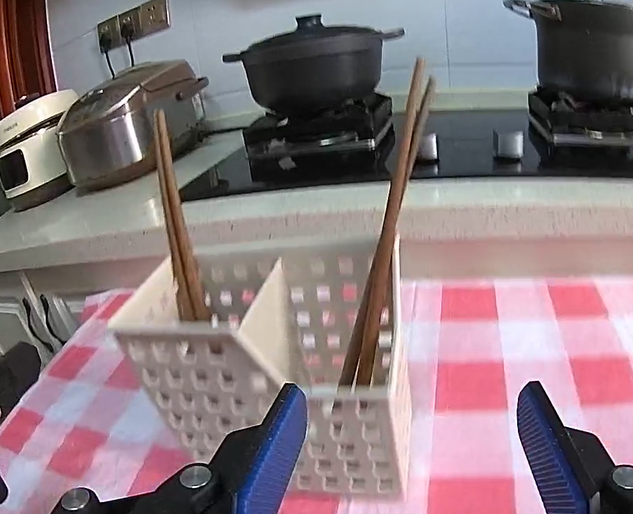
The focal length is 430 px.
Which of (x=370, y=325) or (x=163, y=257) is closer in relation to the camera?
(x=370, y=325)

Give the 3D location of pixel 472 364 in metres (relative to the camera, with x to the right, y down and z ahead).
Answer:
(0.127, 0.089, 0.333)

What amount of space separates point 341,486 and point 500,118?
687 millimetres

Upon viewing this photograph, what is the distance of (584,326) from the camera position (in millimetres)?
338

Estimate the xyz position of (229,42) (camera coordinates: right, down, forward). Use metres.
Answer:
(-0.236, -0.523, 0.965)

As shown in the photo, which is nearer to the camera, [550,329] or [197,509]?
[197,509]

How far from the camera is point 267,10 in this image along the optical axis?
2.972 ft

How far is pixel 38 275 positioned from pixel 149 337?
0.615 meters

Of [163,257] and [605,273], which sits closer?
[605,273]

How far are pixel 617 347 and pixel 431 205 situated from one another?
0.726 ft

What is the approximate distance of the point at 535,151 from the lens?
20.09 inches

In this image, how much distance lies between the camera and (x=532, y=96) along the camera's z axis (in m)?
0.646

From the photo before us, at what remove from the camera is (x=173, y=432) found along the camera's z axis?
246 millimetres

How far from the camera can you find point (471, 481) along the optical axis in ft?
0.777

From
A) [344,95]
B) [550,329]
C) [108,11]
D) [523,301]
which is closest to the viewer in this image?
[550,329]

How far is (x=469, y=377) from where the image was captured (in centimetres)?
32.0

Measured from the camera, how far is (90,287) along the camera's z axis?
62.7 centimetres

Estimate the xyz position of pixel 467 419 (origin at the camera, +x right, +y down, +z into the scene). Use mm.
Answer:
(106, 118, 284)

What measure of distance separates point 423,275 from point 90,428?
38.1 centimetres

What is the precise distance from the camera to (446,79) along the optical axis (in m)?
0.878

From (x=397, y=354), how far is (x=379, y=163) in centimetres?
37.9

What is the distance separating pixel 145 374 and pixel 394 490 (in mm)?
160

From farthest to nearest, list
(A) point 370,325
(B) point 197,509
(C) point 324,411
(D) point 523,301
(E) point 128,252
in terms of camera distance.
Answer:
(E) point 128,252, (D) point 523,301, (A) point 370,325, (C) point 324,411, (B) point 197,509
